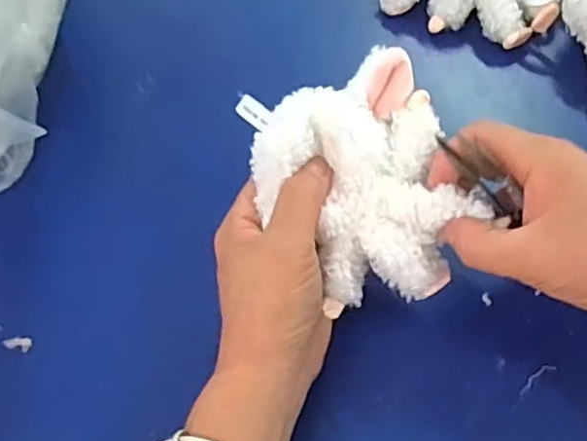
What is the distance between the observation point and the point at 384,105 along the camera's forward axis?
0.345m

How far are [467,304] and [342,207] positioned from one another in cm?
10.3

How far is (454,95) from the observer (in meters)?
0.463

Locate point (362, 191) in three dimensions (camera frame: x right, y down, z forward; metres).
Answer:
(0.038, -0.015, 0.335)

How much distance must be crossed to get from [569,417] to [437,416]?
7.2 centimetres

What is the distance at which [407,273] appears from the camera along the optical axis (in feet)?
1.083

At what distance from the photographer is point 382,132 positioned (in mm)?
339

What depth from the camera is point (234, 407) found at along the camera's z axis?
12.52 inches

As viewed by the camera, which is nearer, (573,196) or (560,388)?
(573,196)

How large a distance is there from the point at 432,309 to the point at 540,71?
20.5 cm

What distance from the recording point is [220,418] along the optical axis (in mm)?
316

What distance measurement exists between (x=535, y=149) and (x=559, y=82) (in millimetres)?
172

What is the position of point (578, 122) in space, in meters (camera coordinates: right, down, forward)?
(0.198, -0.068, 0.428)

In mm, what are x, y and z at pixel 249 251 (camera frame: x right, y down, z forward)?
(-20, 16, 336)

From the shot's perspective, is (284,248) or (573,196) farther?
(284,248)

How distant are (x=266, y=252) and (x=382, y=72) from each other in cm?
11.2

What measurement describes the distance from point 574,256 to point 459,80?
8.47 inches

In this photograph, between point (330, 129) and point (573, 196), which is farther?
point (330, 129)

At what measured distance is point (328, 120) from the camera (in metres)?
0.340

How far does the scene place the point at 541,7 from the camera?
0.461 meters

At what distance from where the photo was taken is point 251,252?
33.6cm
